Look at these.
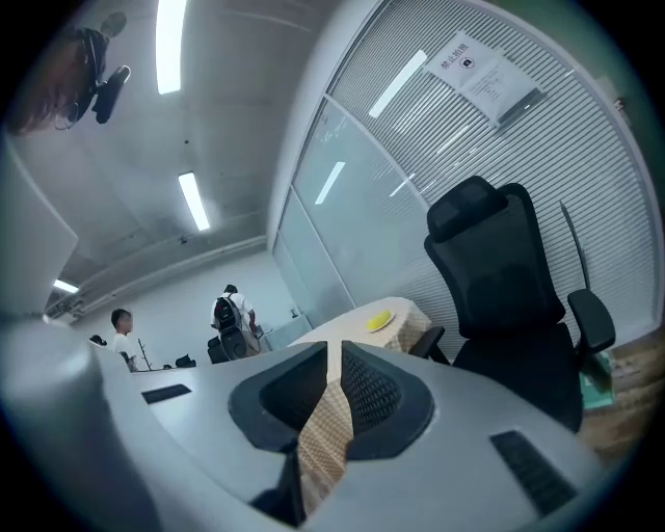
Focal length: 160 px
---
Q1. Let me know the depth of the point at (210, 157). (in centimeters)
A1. Approximately 181.9 centimeters.

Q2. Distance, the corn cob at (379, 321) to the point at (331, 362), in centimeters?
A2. Approximately 26.8 centimeters.

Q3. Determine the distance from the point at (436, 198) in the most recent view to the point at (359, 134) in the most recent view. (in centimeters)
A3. Approximately 68.1 centimeters.

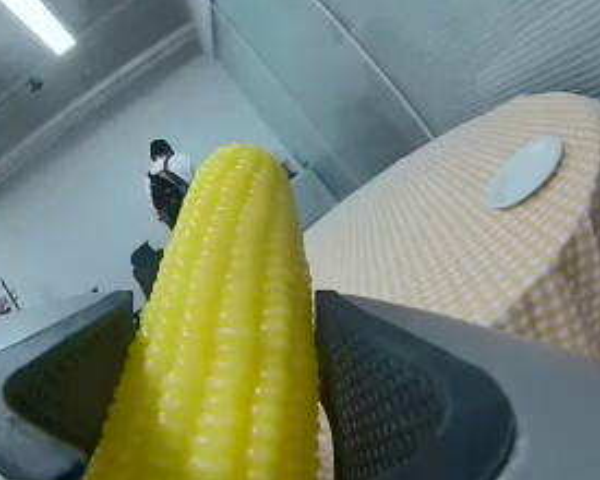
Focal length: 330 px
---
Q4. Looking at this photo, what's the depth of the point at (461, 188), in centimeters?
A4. Approximately 67.1 centimeters.

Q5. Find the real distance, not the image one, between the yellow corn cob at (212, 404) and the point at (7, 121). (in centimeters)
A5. Approximately 432.4 centimeters.

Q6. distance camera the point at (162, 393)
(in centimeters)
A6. Approximately 7.8 centimeters.

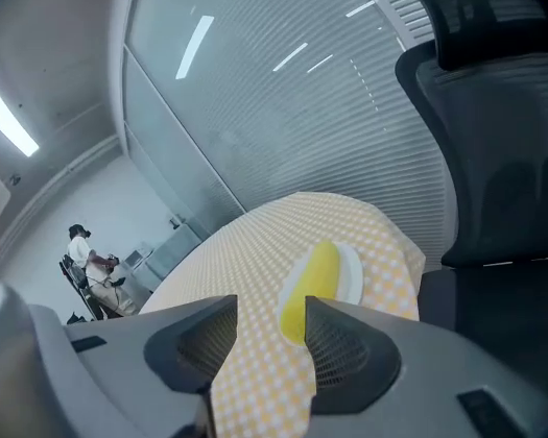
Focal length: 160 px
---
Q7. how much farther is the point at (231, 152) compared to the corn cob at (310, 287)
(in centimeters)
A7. Approximately 60.0 centimeters.

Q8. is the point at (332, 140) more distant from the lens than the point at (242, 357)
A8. Yes.

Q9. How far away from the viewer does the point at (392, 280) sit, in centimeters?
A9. Approximately 17.0 centimeters.

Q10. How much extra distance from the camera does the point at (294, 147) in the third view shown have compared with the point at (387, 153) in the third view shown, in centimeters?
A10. Approximately 17.0 centimeters.

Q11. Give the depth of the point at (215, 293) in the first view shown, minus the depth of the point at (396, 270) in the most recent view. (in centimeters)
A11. 272.0 centimeters.

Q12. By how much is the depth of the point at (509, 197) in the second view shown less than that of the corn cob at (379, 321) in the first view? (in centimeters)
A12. 16.1 centimeters.

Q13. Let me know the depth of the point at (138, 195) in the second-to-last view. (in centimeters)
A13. Approximately 323.6 centimeters.

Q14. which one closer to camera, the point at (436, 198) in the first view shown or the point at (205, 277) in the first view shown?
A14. The point at (436, 198) in the first view shown.

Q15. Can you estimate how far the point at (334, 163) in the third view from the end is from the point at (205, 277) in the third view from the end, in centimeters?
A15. Approximately 348.0 centimeters.

